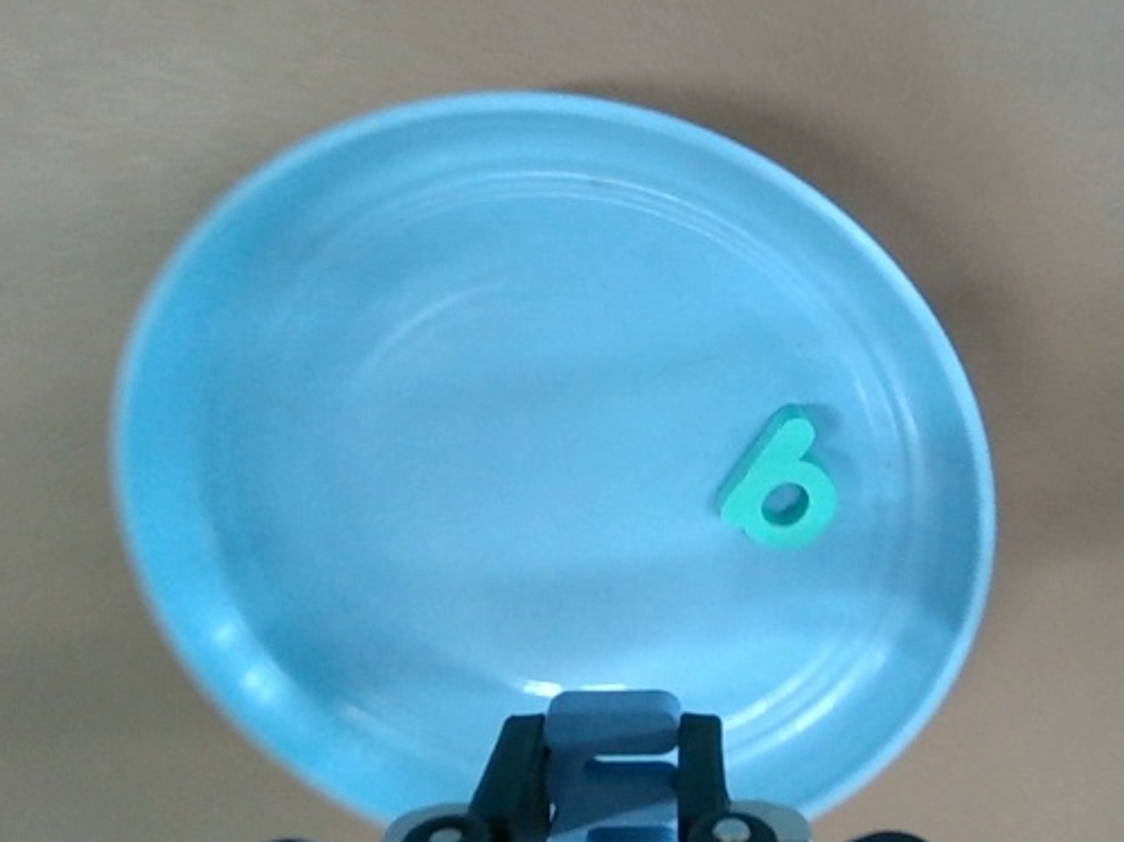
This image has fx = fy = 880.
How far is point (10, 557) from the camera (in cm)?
23.7
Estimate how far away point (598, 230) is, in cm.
18.5
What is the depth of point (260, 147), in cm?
18.8
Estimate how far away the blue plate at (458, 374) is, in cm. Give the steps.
True size ≈ 18.9 cm
Edge pixels: (115, 459), (985, 450)
Size in pixels = √((985 - 115)² + (459 - 450)²) = 870 px
Distance from the camera = focal length · true size / size in pixels = 880 · 18.9 / 870 = 19.1 cm
